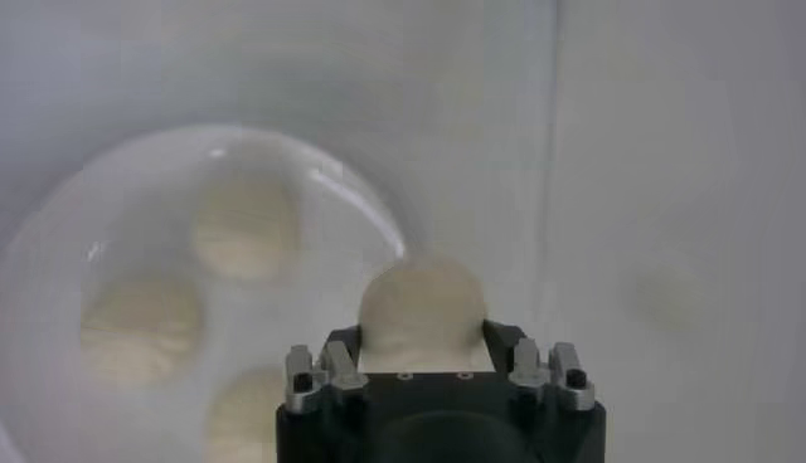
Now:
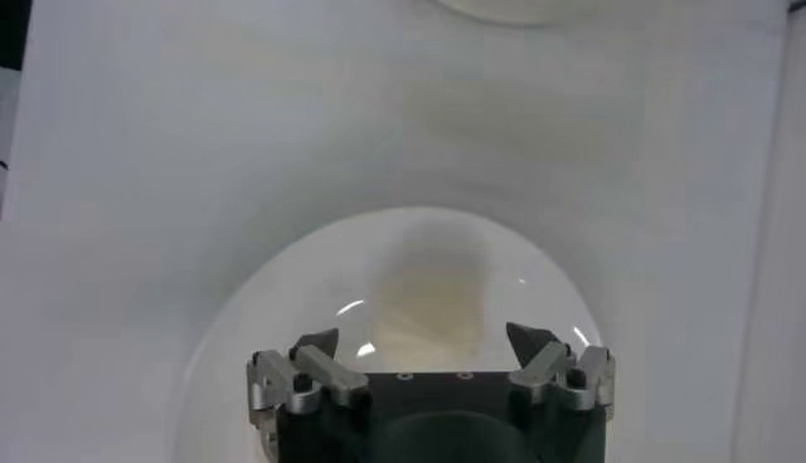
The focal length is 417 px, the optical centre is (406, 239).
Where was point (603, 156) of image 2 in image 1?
[403, 97]
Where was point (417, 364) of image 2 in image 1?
[238, 270]
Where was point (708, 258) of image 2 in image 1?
[498, 184]
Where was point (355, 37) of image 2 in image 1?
out of view
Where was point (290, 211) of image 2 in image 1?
[105, 135]
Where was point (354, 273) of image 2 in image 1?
[171, 189]
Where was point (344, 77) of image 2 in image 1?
[154, 17]
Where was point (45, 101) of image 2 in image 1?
out of view
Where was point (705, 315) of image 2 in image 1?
[499, 230]
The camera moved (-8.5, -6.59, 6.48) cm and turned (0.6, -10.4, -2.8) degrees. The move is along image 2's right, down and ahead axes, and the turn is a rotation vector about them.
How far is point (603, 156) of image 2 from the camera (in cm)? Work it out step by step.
Same point in image 1: (403, 97)
Lens distortion: small
Corrected for the turn = (403, 97) rotated by (-0.6, 10.4, 2.8) degrees = (486, 101)
Parallax in x = 486 − 603 = -117 px
Pixels from centre = 486 − 406 = 80 px
Depth = (focal length × move right − pixels from centre × move ahead) / parallax = (417 × (-8.5) − 80 × 6.48) / (-117) = (-3544.5 − 518.4) / (-117) = -4062.9 / (-117) = 34.7 cm
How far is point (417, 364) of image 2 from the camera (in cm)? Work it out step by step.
Same point in image 1: (238, 270)
Lens distortion: small
Corrected for the turn = (238, 270) rotated by (-0.6, 10.4, 2.8) degrees = (319, 267)
Parallax in x = 319 − 417 = -98 px
Pixels from centre = 319 − 406 = -87 px
Depth = (focal length × move right − pixels from centre × move ahead) / parallax = (417 × (-8.5) − (-87) × 6.48) / (-98) = (-3544.5 − (-563.76)) / (-98) = -2980.74 / (-98) = 30.4 cm
